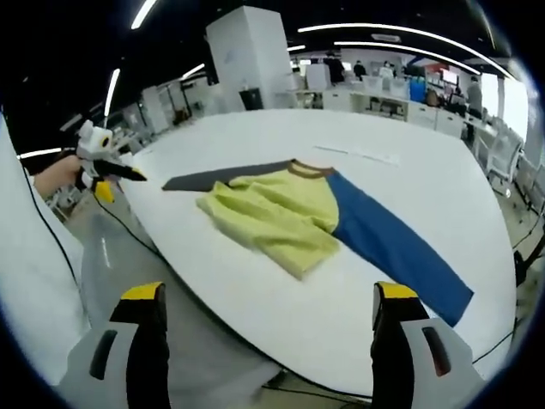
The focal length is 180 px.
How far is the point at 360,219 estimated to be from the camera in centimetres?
32.1

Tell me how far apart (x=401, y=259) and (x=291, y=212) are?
0.745 feet

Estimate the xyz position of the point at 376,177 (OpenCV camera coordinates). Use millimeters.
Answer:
(272, -71, 418)

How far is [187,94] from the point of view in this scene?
478.9cm

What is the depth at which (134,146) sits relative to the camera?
3.937 meters

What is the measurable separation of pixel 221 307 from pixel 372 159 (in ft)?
1.808

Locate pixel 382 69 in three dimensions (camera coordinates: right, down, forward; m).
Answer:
(3.160, -3.861, 3.385)

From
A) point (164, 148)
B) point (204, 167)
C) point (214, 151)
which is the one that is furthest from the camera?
point (164, 148)

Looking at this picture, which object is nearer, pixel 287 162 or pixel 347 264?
pixel 347 264

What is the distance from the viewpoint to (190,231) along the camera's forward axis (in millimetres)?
383

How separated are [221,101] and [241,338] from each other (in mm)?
3946

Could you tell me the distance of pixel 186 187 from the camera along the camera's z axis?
1.778ft

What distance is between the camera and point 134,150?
3.970 meters

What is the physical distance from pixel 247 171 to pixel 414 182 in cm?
48.5

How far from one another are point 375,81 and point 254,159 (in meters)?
2.142

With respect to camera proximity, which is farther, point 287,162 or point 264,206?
point 287,162

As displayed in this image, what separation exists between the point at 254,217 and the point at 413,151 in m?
0.606

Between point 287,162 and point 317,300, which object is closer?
point 317,300

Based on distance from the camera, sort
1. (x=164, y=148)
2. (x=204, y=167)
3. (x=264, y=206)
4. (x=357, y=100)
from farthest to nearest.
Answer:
(x=357, y=100)
(x=164, y=148)
(x=204, y=167)
(x=264, y=206)

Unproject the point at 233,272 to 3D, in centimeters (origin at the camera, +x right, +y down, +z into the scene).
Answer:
(-6.6, 11.5, 28.7)

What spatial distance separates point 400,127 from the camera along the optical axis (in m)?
0.693

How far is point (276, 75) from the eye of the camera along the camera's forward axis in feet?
8.428

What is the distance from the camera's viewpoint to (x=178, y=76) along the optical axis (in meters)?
4.278
